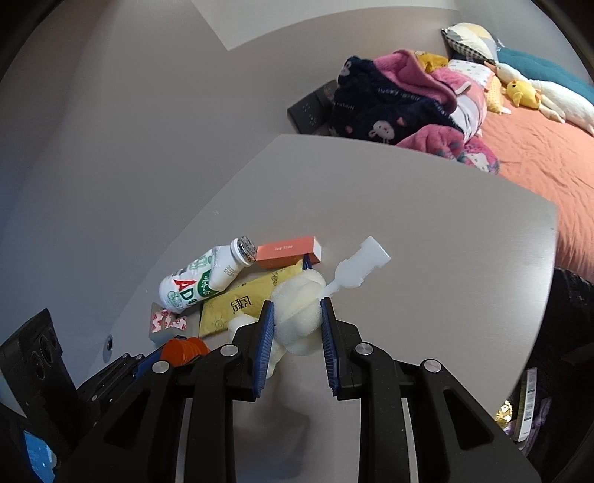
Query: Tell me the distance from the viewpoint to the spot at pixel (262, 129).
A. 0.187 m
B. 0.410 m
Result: B. 0.410 m
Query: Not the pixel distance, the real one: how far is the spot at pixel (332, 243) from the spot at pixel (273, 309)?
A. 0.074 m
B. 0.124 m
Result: B. 0.124 m
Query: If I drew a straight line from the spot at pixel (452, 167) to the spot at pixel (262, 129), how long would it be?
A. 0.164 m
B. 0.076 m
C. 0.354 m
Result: C. 0.354 m
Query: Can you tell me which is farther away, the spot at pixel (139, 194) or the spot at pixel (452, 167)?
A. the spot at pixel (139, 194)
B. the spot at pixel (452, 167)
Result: A. the spot at pixel (139, 194)
